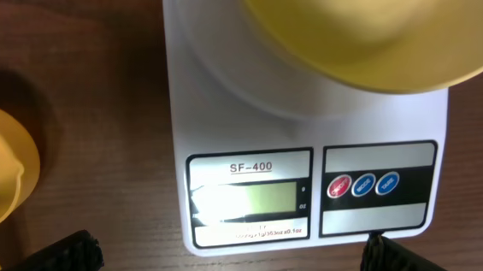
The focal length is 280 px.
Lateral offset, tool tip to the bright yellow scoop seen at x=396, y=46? Right by 2.9 in.
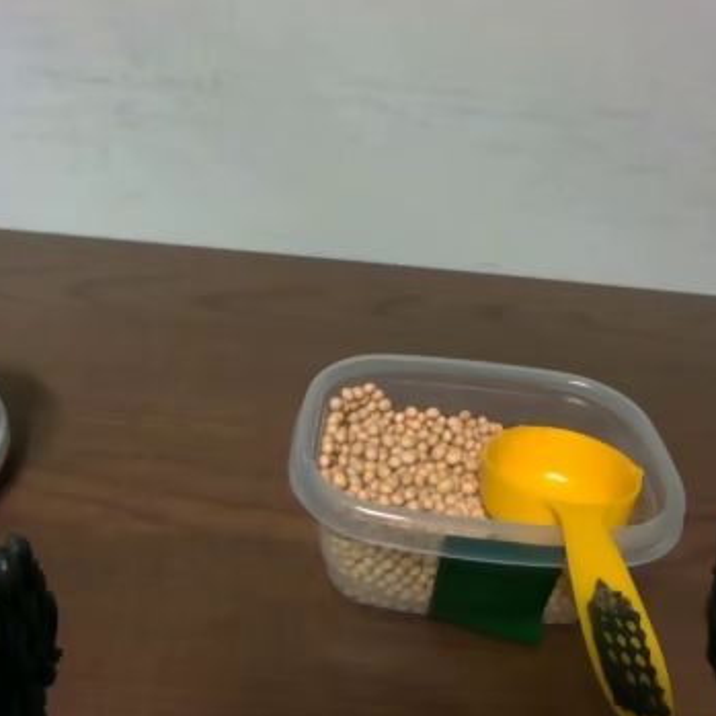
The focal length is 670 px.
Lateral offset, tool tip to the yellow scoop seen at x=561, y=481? Right by 3.3 in.
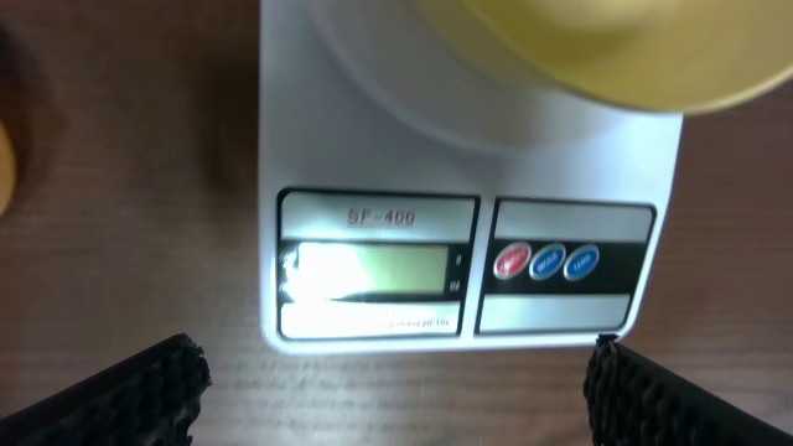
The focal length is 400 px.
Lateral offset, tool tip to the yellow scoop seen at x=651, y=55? Right by 2.8 in.
